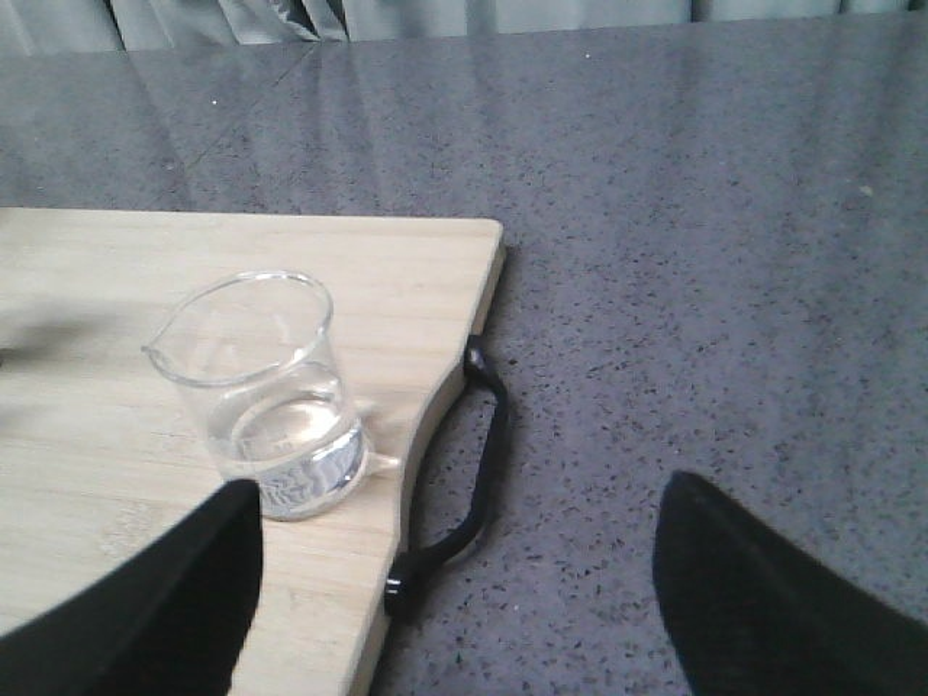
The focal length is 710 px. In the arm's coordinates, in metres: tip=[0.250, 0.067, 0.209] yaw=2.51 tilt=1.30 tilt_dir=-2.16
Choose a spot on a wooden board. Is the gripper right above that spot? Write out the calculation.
Wooden board: at (105, 464)
Going straight down, the gripper lands: below the picture
Gap right in the picture ~ -0.134 m
Gap up in the picture ~ 0.097 m
Picture right, in the arm's axes = (cos(yaw), sin(yaw)) = (cos(2.51), sin(2.51)) = (-0.807, 0.590)
Picture up, in the arm's axes = (-sin(yaw), cos(yaw)) = (-0.590, -0.807)
Move = gap right * picture right + gap up * picture up = -0.134 * (-0.807, 0.590) + 0.097 * (-0.590, -0.807) = (0.051, -0.157) m
New position = tip + move = (0.250, 0.067) + (0.051, -0.157) = (0.301, -0.090) m
Length of the move = sqrt(0.051**2 + (-0.157)**2) = 0.165 m
Lined up (within 0.02 m)? 0.165 >= 0.02, so no
